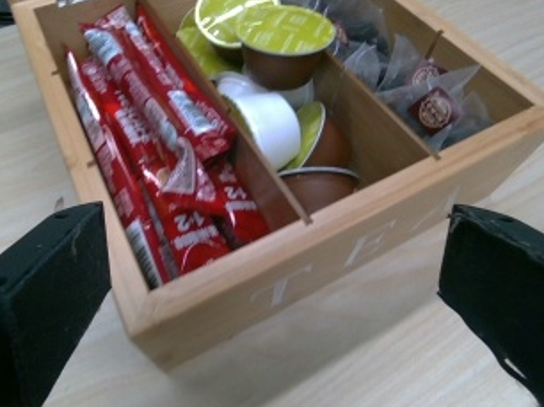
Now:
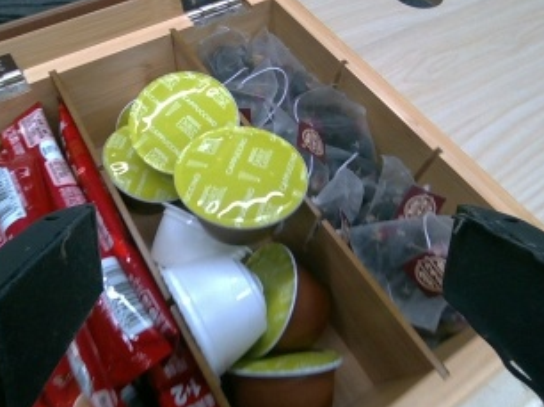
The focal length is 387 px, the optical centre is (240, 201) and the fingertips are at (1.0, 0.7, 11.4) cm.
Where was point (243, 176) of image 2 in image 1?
[286, 28]
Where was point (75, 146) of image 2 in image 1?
[151, 31]
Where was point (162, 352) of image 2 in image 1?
[222, 147]
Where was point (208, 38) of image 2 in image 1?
out of view
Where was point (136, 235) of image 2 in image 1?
[202, 73]
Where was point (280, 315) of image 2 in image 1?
[310, 140]
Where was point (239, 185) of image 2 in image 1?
[282, 32]
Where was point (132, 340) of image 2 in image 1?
[201, 135]
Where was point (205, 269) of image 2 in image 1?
[260, 97]
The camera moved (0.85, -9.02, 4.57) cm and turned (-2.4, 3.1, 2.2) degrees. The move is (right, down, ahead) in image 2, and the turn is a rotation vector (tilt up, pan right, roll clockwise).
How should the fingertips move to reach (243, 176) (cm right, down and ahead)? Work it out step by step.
Match in image 1: (286, 28)
Lens distortion: small
Corrected for the turn = (286, 28) rotated by (2.4, -3.1, -2.2) degrees = (259, 8)
Shift in y = 8 − 176 = -168 px
Pixels from centre = 8 − 201 = -193 px
Depth = (focal length × move down − pixels from centre × move ahead) / shift = (387 × (-9.02) − (-193) × 4.57) / (-168) = (-3490.74 − (-882.01)) / (-168) = -2608.73 / (-168) = 15.5 cm
Right of the camera = (x − centre x) × depth / focal length = (243 − 240) × 15.5 / 387 = 0.1 cm
Down from the camera = (y − centre y) × depth / focal length = (176 − 201) × 15.5 / 387 = -1.0 cm
From the fingertips = (right, down, depth) − fingertips = (0.1, -1.0, 15.5) − (1.0, 0.7, 11.4) = (-0.9, -1.7, 4.1) cm
Between the fingers? no
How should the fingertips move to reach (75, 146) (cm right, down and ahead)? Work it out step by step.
Match in image 1: (151, 31)
Lens distortion: small
Corrected for the turn = (151, 31) rotated by (2.4, -3.1, -2.2) degrees = (120, 13)
Shift in y = 13 − 146 = -133 px
Pixels from centre = 13 − 201 = -188 px
Depth = (focal length × move down − pixels from centre × move ahead) / shift = (387 × (-9.02) − (-188) × 4.57) / (-133) = (-3490.74 − (-859.16)) / (-133) = -2631.58 / (-133) = 19.8 cm
Right of the camera = (x − centre x) × depth / focal length = (75 − 240) × 19.8 / 387 = -8.4 cm
Down from the camera = (y − centre y) × depth / focal length = (146 − 201) × 19.8 / 387 = -2.8 cm
From the fingertips = (right, down, depth) − fingertips = (-8.4, -2.8, 19.8) − (1.0, 0.7, 11.4) = (-9.4, -3.5, 8.4) cm
Between the fingers? no
